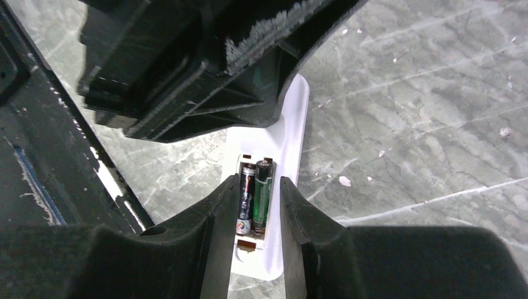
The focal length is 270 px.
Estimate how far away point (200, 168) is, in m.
0.197
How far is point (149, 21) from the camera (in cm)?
6.1
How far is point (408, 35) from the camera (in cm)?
16.6
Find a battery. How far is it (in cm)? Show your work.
Position in the image: (264, 166)
Opposite edges: (260, 234), (264, 160)
Span in pixels = √((264 − 260)² + (234 − 160)²) = 74 px
Real span ≈ 4.6 cm
Depth = focal length × real span / span in pixels = 270 × 4.6 / 74 = 16.8 cm
